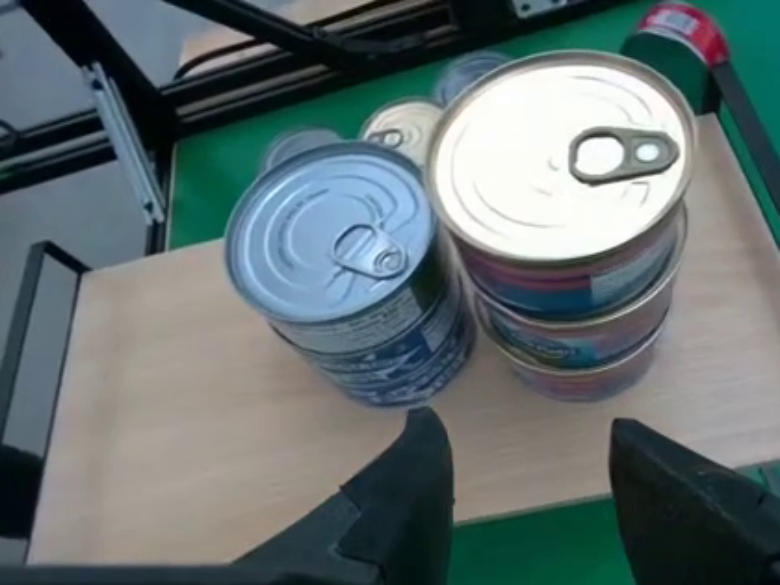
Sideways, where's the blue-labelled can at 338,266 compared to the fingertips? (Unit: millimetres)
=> 63 millimetres to the left
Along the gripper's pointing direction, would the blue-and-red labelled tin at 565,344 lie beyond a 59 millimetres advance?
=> yes
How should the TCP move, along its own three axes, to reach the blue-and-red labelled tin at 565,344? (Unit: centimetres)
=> 2.2 centimetres to the right, then 2.6 centimetres down, then 11.5 centimetres forward
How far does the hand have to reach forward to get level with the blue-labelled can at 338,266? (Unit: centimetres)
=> 12.7 centimetres
